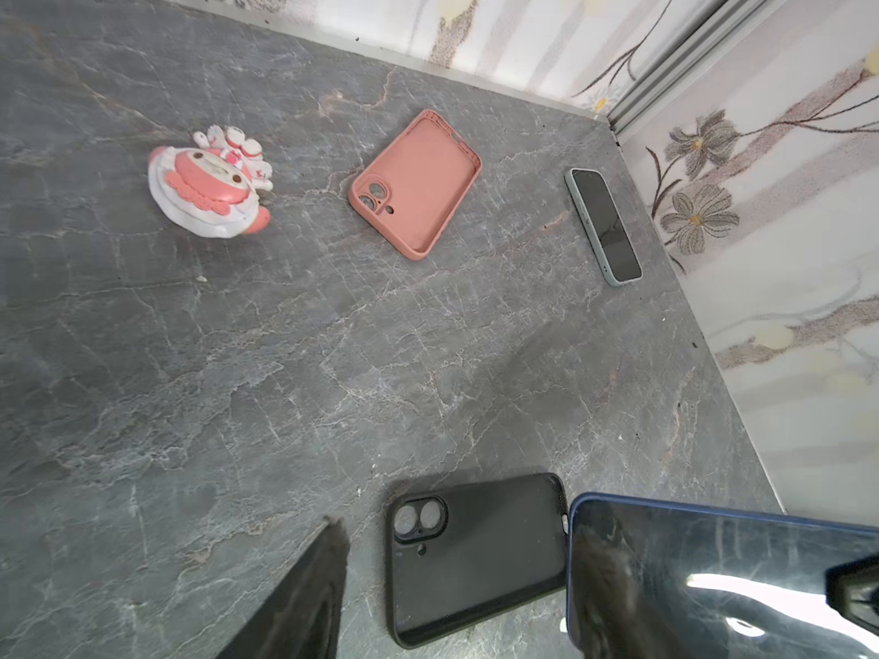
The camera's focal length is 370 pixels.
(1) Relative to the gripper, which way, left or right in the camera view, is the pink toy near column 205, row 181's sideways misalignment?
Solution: Left.
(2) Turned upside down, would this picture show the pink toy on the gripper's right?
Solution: Yes.
